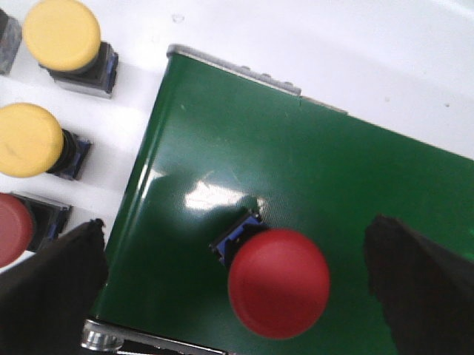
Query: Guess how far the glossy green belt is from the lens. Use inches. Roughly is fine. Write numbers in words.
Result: Eight inches.
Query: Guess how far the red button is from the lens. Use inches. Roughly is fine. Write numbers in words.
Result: Six inches.
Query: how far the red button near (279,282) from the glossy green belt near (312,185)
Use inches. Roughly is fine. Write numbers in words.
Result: Three inches.
